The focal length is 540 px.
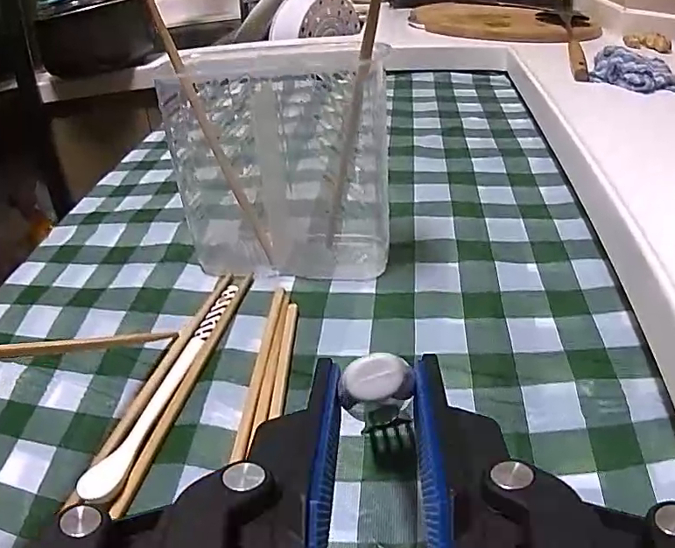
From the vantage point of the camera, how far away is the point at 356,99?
0.301 m

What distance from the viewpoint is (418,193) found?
1.513ft

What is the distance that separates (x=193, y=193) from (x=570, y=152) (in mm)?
310

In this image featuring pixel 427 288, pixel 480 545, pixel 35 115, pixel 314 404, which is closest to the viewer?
pixel 480 545

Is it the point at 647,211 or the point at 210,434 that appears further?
the point at 647,211

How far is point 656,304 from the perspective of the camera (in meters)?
0.257

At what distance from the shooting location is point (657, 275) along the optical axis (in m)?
0.258

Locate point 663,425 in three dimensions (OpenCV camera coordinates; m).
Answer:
(0.169, 0.083, 0.238)

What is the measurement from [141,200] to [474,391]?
37.3 centimetres

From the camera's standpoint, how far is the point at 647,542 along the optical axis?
62 millimetres

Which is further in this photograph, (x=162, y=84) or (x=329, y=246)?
(x=329, y=246)

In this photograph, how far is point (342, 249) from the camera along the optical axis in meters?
0.365

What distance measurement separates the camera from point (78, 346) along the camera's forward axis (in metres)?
0.329

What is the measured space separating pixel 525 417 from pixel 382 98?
0.647ft

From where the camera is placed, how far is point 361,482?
242mm

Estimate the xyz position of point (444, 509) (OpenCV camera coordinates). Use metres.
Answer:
(0.016, 0.036, 0.076)

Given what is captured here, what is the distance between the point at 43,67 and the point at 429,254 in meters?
0.840

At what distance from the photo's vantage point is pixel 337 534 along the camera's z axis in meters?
0.221

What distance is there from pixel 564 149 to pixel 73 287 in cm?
43.3

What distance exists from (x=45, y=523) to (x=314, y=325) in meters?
0.201

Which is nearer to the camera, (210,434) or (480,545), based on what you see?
(480,545)

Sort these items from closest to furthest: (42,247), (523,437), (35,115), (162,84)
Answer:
1. (523,437)
2. (162,84)
3. (42,247)
4. (35,115)

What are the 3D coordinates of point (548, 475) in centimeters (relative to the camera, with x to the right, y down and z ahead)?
(3.3, 3.3, 7.7)
